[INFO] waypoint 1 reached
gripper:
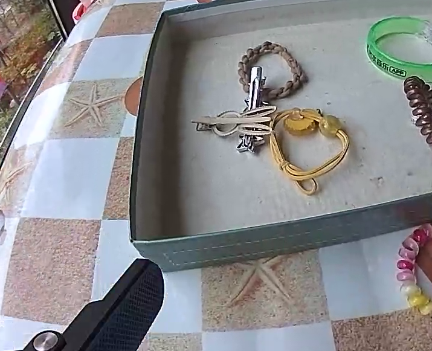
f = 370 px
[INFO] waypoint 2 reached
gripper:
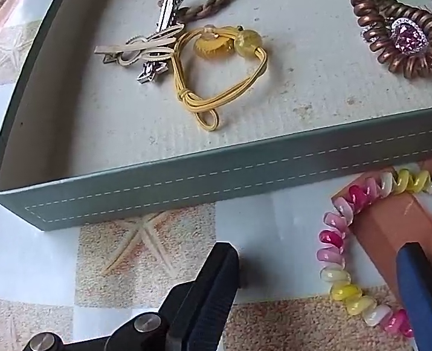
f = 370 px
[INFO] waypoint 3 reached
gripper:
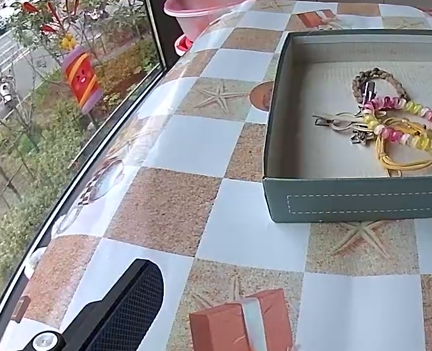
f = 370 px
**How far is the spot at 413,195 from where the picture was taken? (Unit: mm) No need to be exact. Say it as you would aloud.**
one hundred eighty-two millimetres

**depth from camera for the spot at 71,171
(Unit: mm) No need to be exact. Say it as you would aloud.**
nine hundred forty-six millimetres

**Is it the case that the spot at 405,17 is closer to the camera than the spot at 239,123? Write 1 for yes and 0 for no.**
0

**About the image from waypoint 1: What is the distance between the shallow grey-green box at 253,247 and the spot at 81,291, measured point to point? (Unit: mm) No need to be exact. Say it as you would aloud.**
one hundred two millimetres

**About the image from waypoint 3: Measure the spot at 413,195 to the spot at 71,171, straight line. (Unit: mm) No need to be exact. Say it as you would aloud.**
nine hundred eleven millimetres

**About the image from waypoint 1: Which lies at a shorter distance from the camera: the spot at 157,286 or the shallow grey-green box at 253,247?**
the spot at 157,286

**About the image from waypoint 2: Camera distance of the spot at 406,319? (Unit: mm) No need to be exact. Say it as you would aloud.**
one hundred two millimetres

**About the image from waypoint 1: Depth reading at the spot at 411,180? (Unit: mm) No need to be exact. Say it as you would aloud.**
one hundred ninety millimetres

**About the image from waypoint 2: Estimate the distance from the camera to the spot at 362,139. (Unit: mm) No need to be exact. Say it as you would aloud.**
one hundred twelve millimetres

